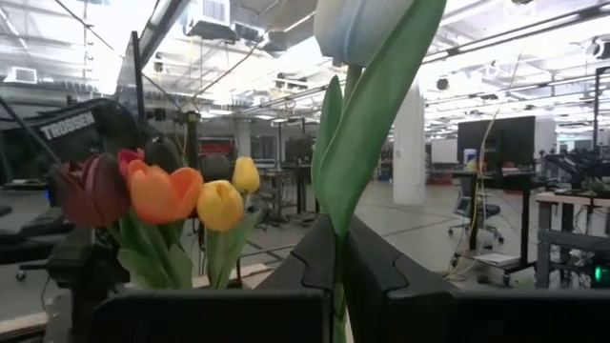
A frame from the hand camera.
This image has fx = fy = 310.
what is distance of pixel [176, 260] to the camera I'd estimate 23.5 centimeters.
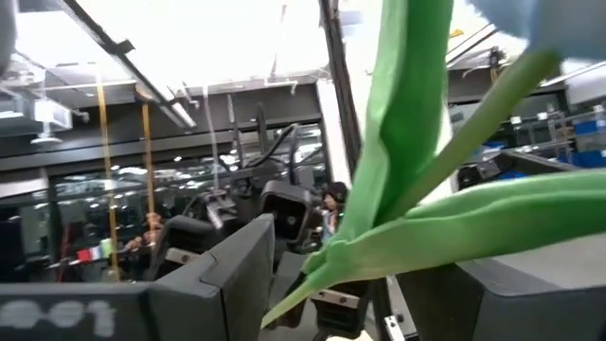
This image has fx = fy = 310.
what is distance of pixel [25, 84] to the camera I'd estimate 340.4 centimeters.
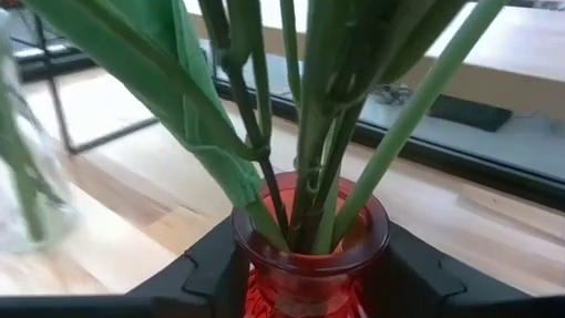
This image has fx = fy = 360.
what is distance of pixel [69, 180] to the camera I'd estimate 29.9 centimeters.
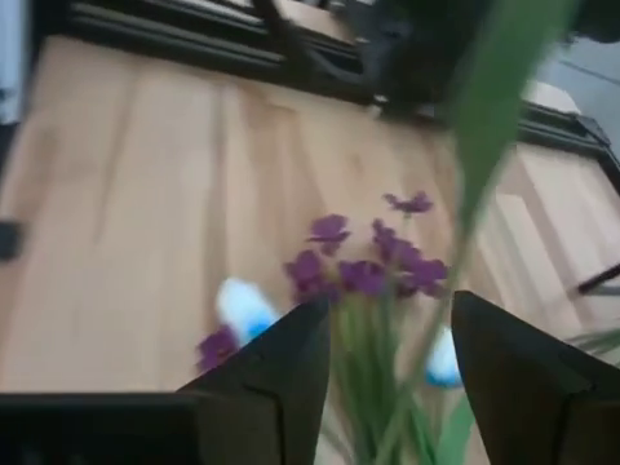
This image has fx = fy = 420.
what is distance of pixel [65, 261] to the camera I'd estimate 27.6 centimeters.
